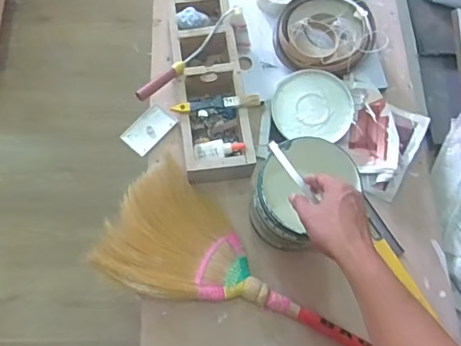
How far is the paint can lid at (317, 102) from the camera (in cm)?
101.9
